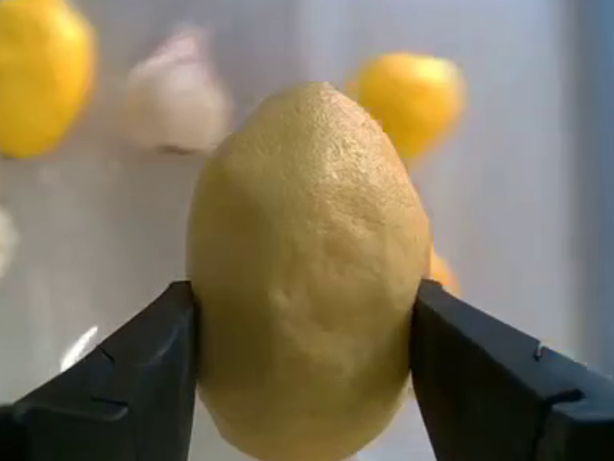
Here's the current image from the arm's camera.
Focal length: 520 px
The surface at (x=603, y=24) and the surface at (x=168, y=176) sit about 275 mm from each other.
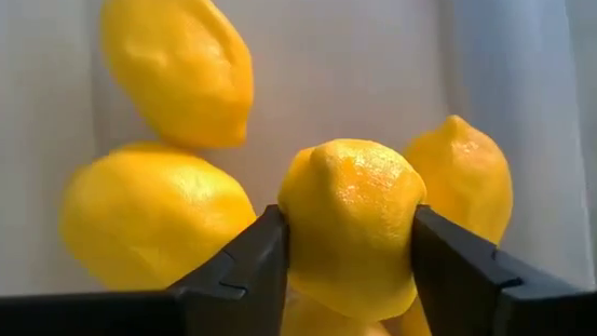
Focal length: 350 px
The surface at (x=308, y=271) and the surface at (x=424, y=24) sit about 147 mm from each other.
